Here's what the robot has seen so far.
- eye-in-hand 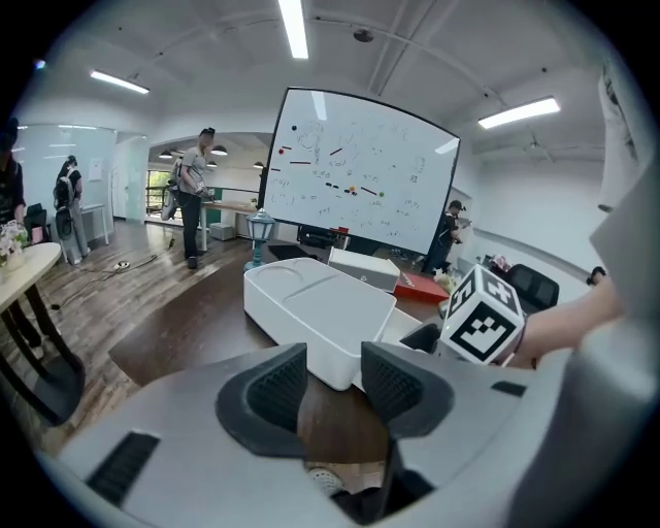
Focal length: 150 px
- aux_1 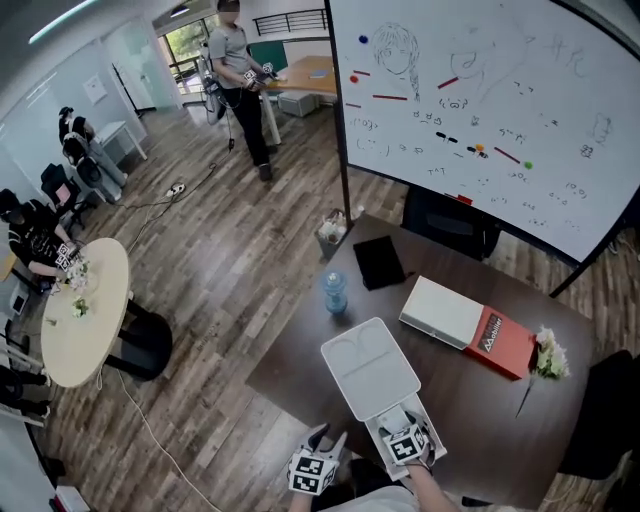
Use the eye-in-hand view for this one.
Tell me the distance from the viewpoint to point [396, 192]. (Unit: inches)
33

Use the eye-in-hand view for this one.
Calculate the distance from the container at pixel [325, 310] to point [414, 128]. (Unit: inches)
45

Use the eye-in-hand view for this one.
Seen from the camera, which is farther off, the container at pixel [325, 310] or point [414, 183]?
point [414, 183]

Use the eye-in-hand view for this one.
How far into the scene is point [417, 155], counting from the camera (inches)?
30

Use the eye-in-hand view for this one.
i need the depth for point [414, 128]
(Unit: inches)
27

